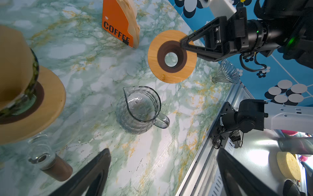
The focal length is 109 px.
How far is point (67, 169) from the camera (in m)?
0.182
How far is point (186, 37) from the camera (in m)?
0.217
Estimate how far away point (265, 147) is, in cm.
51.0
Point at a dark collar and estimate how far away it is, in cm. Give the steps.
Location: (162, 59)
Edge pixels: (162, 45), (181, 68)
Span in the image = √((181 − 162)² + (68 − 45)²) = 30 px
True span ≈ 6.2 cm
Distance = focal length × true span / span in the image = 109 × 6.2 / 30 = 22.5 cm
